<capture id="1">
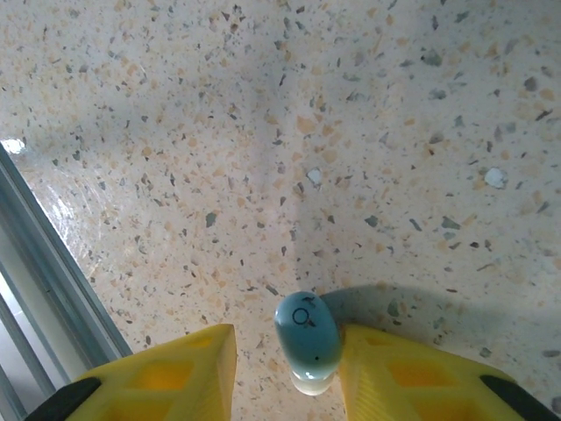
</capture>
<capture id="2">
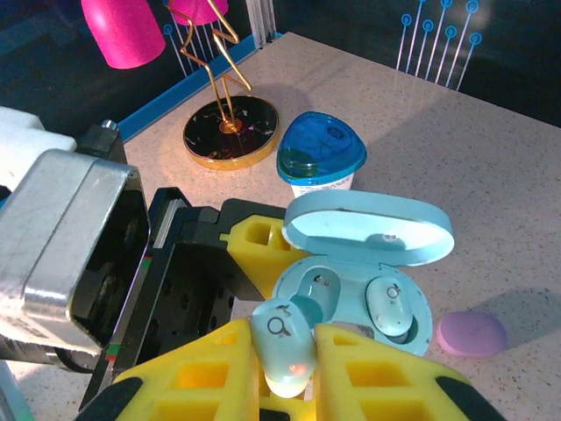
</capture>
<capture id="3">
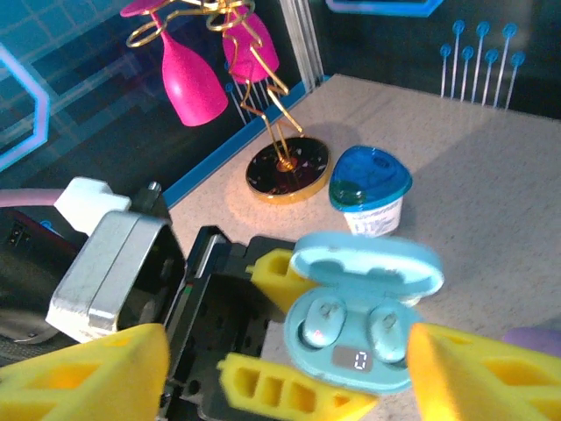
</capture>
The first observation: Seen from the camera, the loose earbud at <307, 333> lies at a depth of nine centimetres.
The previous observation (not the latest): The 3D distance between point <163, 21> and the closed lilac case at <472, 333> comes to sixty-six centimetres.
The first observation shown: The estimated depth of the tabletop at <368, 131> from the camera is eight centimetres.
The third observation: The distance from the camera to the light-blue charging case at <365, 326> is fourteen centimetres.
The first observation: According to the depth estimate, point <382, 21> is eight centimetres from the camera.
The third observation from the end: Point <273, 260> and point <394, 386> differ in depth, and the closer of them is point <394, 386>.
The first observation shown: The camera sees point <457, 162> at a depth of eight centimetres.
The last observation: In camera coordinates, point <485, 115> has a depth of fifty-six centimetres.
